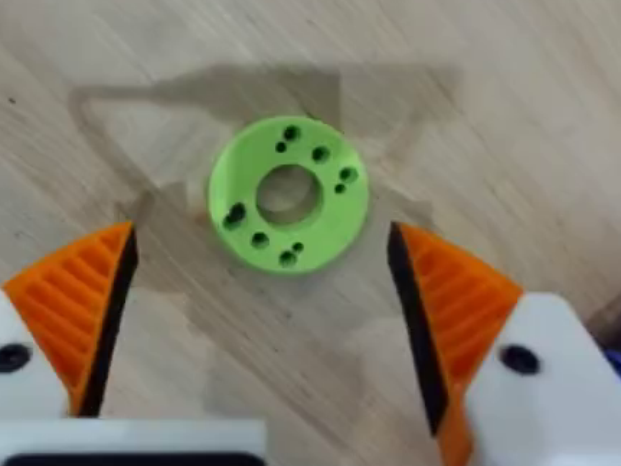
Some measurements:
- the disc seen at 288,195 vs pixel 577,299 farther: pixel 577,299
